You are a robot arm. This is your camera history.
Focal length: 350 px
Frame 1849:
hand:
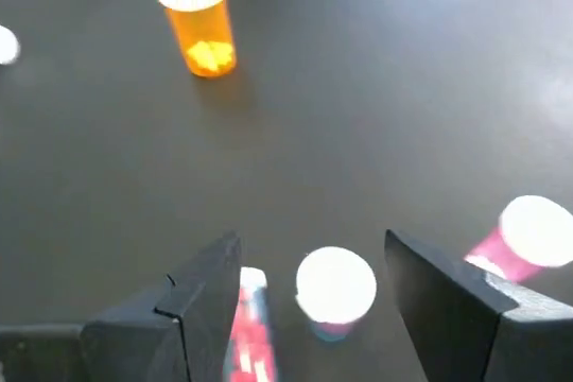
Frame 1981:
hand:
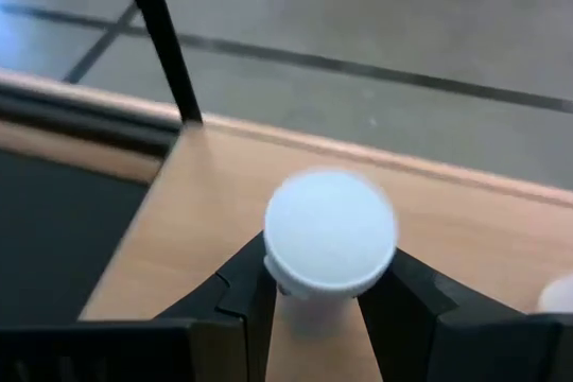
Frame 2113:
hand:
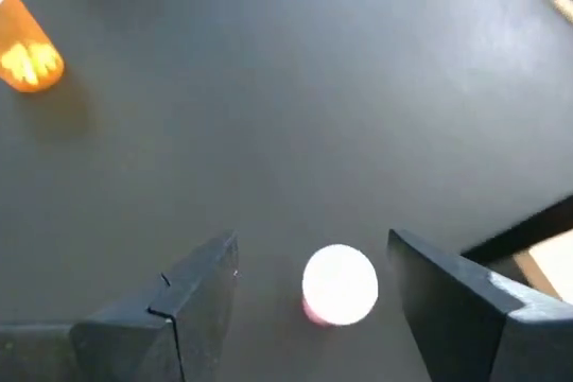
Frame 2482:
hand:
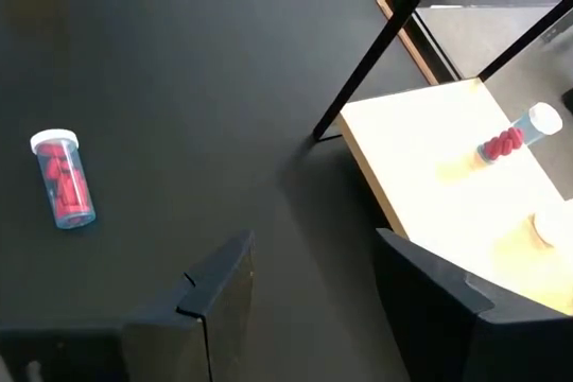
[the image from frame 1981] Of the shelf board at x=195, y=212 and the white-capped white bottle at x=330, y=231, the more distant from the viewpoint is the shelf board.
